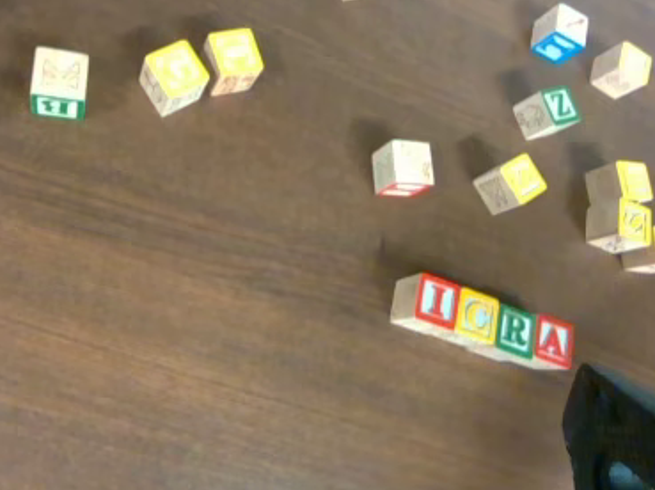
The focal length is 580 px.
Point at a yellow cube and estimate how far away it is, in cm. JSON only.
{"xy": [231, 45], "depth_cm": 37.0}
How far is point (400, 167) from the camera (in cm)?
38.3
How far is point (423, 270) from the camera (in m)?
0.403
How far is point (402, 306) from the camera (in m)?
0.376
